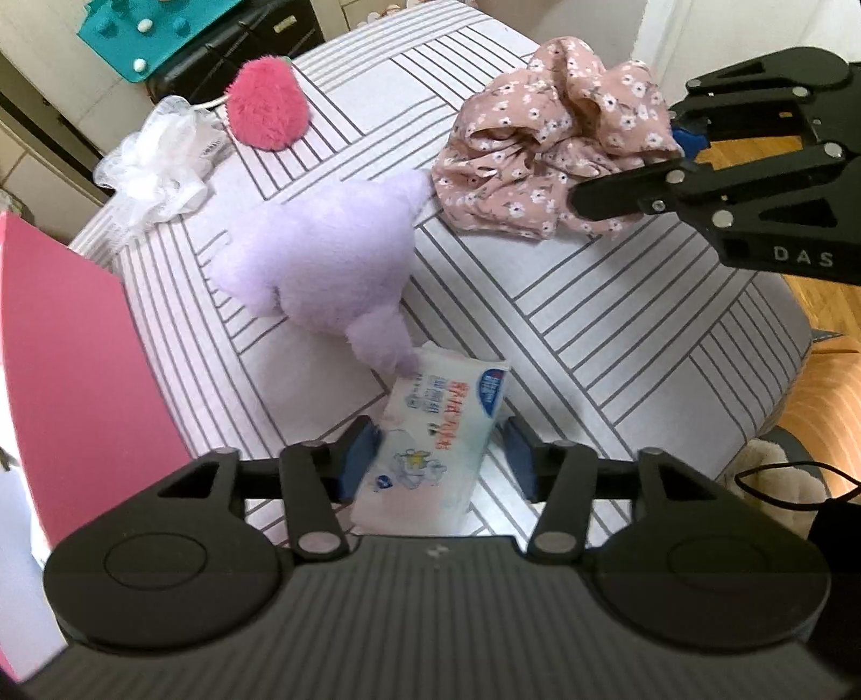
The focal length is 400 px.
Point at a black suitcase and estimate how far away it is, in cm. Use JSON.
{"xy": [258, 27], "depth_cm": 52.5}
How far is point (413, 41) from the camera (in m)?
0.25
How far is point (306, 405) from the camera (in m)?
0.18
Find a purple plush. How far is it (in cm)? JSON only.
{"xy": [327, 258], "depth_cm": 16.4}
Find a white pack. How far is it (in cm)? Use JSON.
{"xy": [437, 421], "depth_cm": 15.3}
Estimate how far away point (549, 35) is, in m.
0.74
